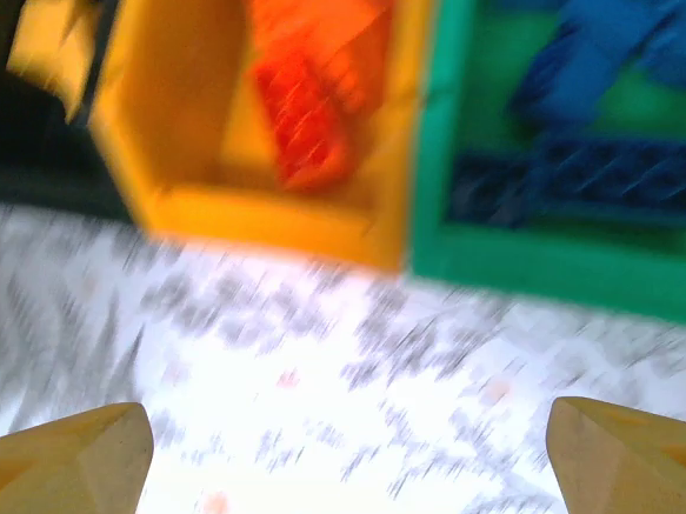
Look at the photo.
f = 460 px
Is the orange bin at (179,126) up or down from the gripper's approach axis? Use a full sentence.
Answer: To aim directly at the orange bin at (179,126), the end effector must shift, in its own frame, up.
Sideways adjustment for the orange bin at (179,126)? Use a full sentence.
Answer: The left/right gap between the gripper fingers and the orange bin at (179,126) measures 74 millimetres left.
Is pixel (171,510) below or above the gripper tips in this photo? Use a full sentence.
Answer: In the photo, pixel (171,510) is below the gripper tips.
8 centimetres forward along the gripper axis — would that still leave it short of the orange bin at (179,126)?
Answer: Yes.
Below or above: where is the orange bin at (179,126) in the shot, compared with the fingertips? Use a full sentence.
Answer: In the shot, the orange bin at (179,126) is above the fingertips.
